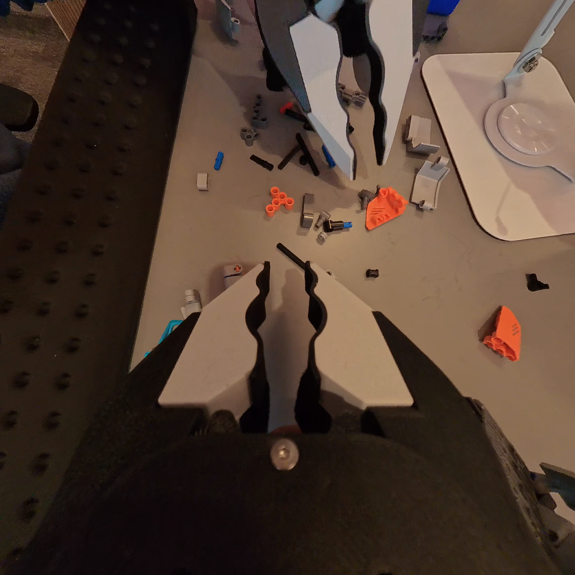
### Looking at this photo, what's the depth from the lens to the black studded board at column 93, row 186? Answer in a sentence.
The distance between the camera and the black studded board at column 93, row 186 comes out to 17.9 centimetres.

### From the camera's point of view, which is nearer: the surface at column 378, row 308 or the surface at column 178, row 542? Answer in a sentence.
The surface at column 378, row 308 and the surface at column 178, row 542 differ in depth, and the closer of them is the surface at column 178, row 542.

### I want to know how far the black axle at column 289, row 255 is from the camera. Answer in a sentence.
Judging by eye, the black axle at column 289, row 255 is 19.9 centimetres from the camera.

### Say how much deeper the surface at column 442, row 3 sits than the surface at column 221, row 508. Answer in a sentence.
From the viewpoint, the surface at column 442, row 3 is farther than the surface at column 221, row 508 by approximately 23.9 centimetres.

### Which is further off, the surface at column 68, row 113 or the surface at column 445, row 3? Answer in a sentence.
When the surface at column 68, row 113 and the surface at column 445, row 3 are compared by camera distance, the farther is the surface at column 445, row 3.

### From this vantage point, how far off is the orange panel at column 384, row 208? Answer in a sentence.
The depth of the orange panel at column 384, row 208 is 21.9 centimetres.

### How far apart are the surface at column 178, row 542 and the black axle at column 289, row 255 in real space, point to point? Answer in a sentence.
The estimated distance from the black axle at column 289, row 255 to the surface at column 178, row 542 is 17.4 centimetres.

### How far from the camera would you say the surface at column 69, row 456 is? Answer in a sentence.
The surface at column 69, row 456 sits 13.7 centimetres from the camera.

